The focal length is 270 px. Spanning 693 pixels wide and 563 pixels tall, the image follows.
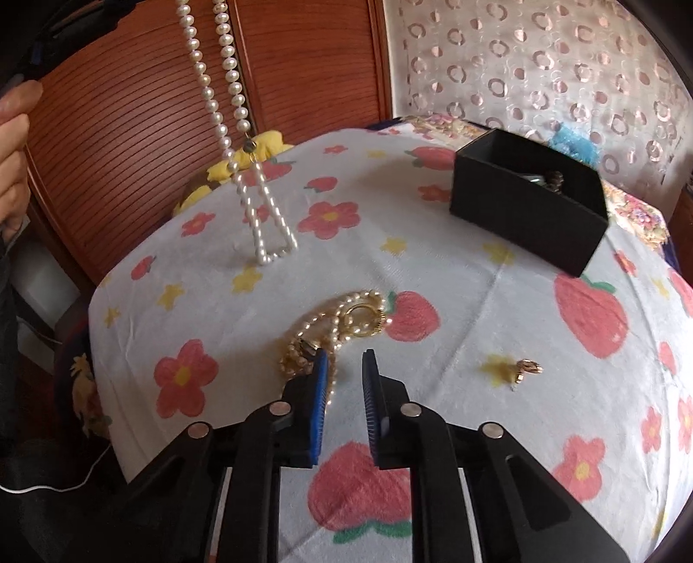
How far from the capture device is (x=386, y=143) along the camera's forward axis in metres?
0.332

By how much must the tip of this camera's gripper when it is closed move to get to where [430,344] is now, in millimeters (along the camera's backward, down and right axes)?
(-9, -8, 46)

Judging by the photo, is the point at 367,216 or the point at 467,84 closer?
the point at 367,216

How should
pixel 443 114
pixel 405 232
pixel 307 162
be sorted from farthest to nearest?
1. pixel 443 114
2. pixel 307 162
3. pixel 405 232

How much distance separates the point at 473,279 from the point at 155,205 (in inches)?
32.18

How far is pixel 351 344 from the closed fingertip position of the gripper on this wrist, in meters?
0.018

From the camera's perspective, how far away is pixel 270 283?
7.20 inches

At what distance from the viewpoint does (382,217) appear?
0.709ft

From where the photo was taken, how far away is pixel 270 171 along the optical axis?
0.314 meters

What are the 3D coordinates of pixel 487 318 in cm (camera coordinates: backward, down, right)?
(-14.3, 1.5, 8.5)

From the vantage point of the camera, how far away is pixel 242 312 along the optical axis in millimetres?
169

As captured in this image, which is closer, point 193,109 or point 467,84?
point 193,109

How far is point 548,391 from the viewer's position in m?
0.107

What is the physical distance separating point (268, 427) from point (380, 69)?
1.417 m

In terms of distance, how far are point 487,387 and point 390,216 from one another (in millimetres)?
153

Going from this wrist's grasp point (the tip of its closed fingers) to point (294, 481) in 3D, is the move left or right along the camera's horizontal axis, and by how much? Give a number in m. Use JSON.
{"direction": "left", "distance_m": 0.025}

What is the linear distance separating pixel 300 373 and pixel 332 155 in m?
0.293

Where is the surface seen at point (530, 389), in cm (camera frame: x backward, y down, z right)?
(-11.1, 5.2, 9.9)

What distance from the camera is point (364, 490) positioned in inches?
3.76

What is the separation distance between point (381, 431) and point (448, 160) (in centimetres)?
31.6

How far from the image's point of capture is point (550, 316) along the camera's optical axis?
0.135 meters

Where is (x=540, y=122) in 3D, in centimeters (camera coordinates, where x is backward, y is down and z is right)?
(-119.0, -118.7, 136.5)

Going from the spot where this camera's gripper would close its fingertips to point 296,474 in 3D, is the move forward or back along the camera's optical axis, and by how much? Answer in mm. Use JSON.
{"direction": "back", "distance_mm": 26}

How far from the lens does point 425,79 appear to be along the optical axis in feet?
4.999

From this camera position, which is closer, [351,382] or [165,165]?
[351,382]

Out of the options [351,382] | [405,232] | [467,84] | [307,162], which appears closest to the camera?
[351,382]

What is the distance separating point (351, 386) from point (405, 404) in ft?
0.176
